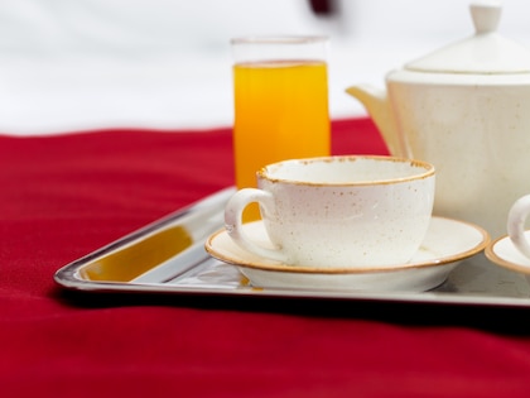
How far is the white ceramic teapot located at x=488, y=120 from where the picture was taken?
1.08m
Please report the distance between the lens and the glass of orange juice located at x=279, y=101.
1.26m
Is it the white saucer located at x=355, y=279 or the teapot lid located at x=486, y=51 that's farther from the camera?
the teapot lid
How far does the camera sit from the spot at pixel x=300, y=100?
1.26m
